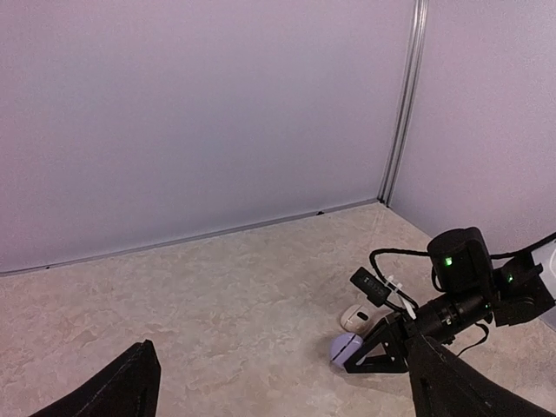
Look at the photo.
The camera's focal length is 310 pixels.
What distance separates the spot at [261, 199] from the camera?
A) 41.7 centimetres
B) 71.0 centimetres
Answer: B) 71.0 centimetres
does the spot at [409, 267] exceed 30 centimetres in distance from the camera
A) Yes
B) No
Answer: A) Yes
Please give distance of the spot at [319, 121] from the spot at [418, 77].
A) 34.1 centimetres
B) 74.3 centimetres
Answer: A) 34.1 centimetres
Check: the spot at [302, 176] nearer than 47 centimetres to camera?
A) No
B) Yes
Answer: A) No
Would you say the spot at [115, 108] is behind the spot at [319, 121], depth-wise, from the camera's view?
A) No
B) Yes
Answer: A) No
is the spot at [418, 77] behind the spot at [314, 324] depth-wise
A) Yes
B) No
Answer: A) Yes
